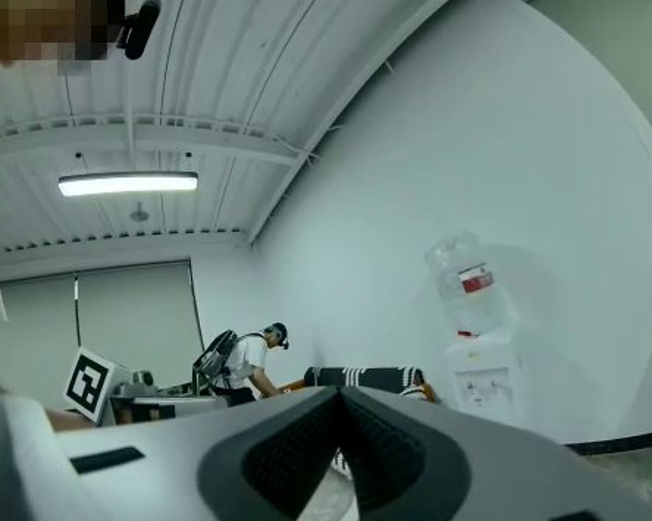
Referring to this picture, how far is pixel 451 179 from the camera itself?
111.2cm

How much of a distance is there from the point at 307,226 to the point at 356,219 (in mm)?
748

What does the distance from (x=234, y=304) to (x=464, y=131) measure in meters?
3.378

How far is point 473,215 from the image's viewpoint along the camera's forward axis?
1.024 m

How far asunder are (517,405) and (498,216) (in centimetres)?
88.5

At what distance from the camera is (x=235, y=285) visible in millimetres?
3336

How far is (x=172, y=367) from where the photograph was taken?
250.4cm

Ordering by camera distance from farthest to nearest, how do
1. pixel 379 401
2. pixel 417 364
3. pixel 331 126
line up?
pixel 331 126, pixel 417 364, pixel 379 401

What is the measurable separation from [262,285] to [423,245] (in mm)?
2834

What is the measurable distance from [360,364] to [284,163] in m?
2.075

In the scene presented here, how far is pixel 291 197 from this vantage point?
2.656 meters

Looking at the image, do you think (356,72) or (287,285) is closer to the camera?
(356,72)

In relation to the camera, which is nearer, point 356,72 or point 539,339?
point 539,339

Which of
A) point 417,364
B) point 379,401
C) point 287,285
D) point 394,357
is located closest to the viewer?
point 379,401

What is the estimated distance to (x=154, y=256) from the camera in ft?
9.451

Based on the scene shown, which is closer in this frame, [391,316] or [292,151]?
[391,316]

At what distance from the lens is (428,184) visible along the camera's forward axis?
4.064 feet

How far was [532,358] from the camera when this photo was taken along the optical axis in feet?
2.480

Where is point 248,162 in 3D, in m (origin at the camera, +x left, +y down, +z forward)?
(0.853, -1.086, 2.294)

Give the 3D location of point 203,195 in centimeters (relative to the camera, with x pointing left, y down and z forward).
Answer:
(152.8, -81.5, 255.1)

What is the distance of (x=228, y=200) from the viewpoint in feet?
9.212

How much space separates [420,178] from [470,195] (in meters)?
0.351

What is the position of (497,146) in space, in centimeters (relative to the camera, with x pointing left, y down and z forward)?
(-86.3, -61.0, 88.3)
